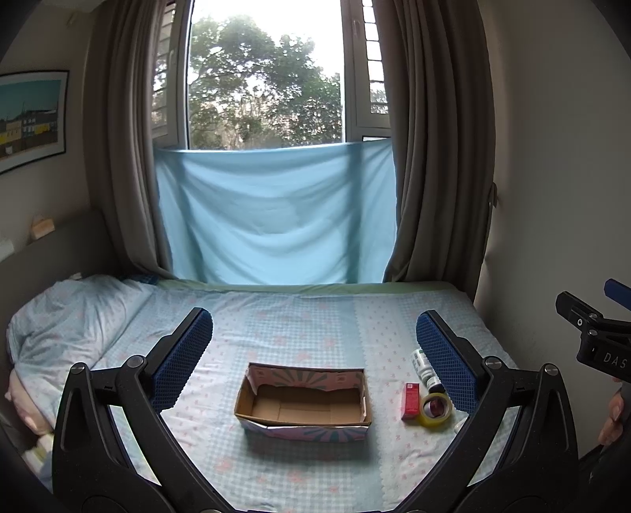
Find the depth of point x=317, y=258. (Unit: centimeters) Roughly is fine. 126 cm
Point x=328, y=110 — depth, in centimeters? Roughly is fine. 105 cm
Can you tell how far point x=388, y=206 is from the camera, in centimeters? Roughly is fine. 116 cm
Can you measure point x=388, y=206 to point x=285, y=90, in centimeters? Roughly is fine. 77 cm
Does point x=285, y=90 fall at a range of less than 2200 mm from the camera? yep
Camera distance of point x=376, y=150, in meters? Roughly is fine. 1.07 m
